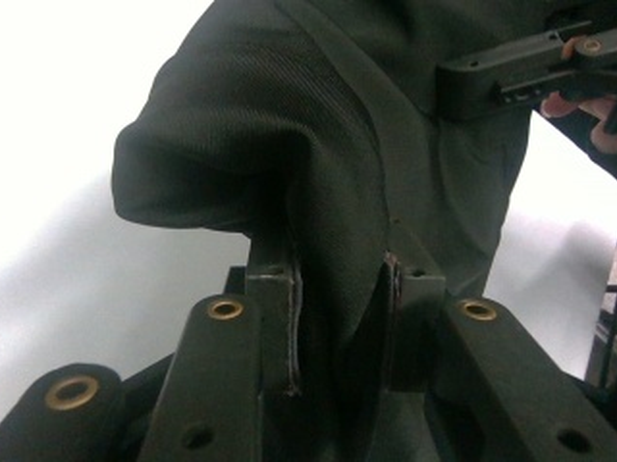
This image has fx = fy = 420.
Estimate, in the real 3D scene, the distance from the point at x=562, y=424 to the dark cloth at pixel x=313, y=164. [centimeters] 5.6
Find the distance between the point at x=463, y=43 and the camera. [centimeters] 14.9
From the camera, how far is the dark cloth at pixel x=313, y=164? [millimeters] 82
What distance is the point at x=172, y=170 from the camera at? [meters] 0.091
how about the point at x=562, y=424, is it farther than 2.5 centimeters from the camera yes
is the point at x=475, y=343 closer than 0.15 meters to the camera yes
